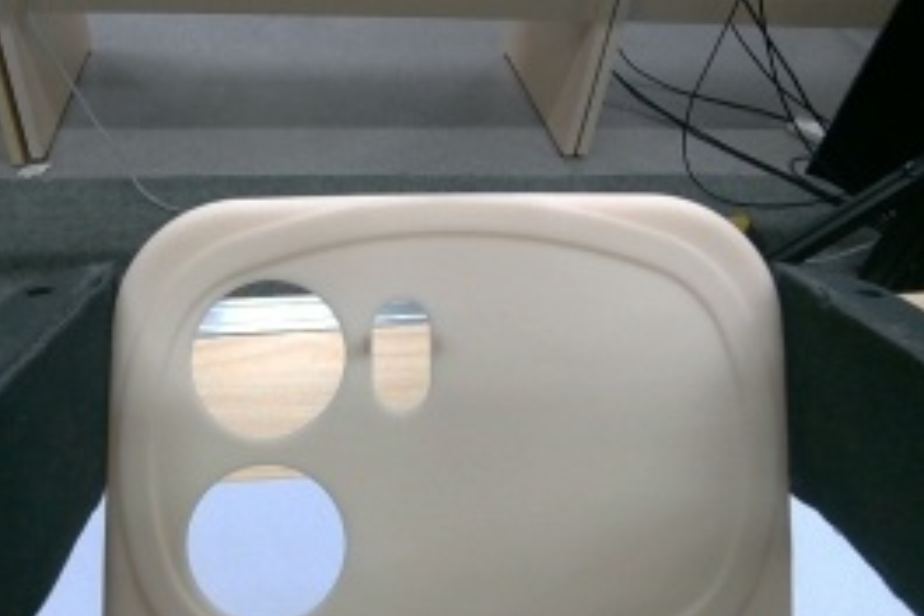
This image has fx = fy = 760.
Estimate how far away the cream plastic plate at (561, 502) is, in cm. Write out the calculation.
Physical size ≈ 7.9 cm
Edge pixels: (113, 430), (782, 430)
Size in the image = 782 - 113 = 669 px
Depth = focal length * physical size / size in the image = 760 * 7.9 / 669 = 9.0 cm
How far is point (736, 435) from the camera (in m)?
0.090
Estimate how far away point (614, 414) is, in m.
0.090
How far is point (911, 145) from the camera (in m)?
1.259
